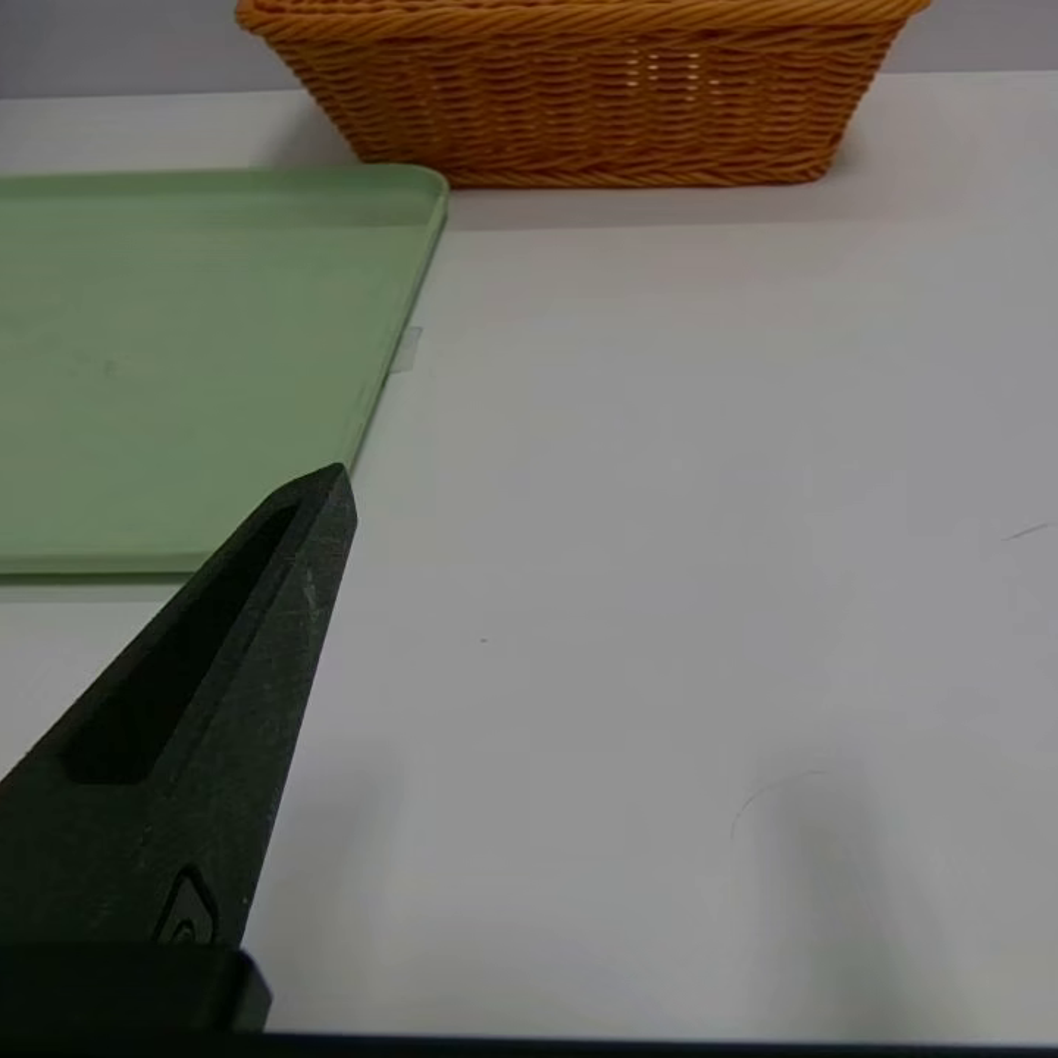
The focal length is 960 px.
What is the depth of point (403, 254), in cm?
40.1
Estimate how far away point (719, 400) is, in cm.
31.9
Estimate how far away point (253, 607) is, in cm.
9.2
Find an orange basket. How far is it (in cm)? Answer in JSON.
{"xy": [523, 93], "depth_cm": 41.0}
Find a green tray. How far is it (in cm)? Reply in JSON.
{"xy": [19, 369], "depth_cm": 34.1}
